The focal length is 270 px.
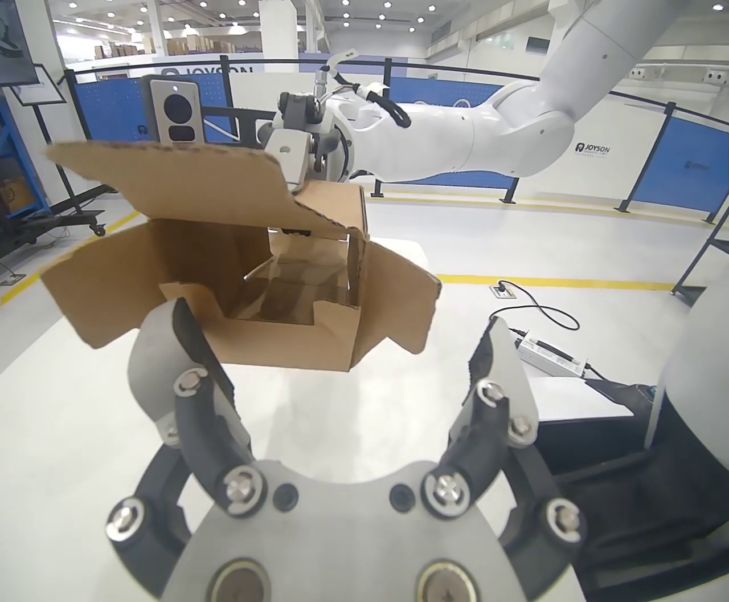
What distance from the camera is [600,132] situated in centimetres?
251.1

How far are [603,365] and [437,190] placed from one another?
2.484m

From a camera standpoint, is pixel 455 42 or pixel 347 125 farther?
pixel 455 42

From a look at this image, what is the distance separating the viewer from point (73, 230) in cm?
202.5

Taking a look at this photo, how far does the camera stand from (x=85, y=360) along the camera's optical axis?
1.040 feet

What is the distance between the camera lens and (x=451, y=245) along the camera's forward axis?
2056 mm

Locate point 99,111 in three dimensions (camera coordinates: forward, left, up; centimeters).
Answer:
(233.9, 234.2, 183.4)

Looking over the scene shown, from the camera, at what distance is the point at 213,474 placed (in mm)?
61

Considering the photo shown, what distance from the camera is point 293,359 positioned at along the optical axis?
0.443 feet

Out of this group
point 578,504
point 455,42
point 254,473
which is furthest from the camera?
point 455,42

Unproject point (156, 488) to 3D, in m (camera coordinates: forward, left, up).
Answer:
(0.068, 0.050, -0.048)

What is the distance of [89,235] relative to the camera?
77.30 inches

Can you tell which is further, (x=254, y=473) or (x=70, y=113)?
(x=70, y=113)

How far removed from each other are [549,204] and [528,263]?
166.4 centimetres

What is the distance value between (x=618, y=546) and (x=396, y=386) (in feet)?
1.914

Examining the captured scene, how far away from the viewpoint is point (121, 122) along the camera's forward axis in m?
2.414

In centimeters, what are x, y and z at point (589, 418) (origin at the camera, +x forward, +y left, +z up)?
(55.6, -52.2, -24.3)

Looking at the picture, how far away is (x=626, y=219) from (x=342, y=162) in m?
3.864

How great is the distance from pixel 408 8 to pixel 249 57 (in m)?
4.433

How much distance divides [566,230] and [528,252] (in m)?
0.751

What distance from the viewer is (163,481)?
2.71 inches

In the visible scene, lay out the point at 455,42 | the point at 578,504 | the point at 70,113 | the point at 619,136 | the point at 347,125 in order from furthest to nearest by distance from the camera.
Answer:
the point at 455,42 > the point at 619,136 > the point at 70,113 > the point at 578,504 > the point at 347,125

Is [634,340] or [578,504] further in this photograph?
[634,340]
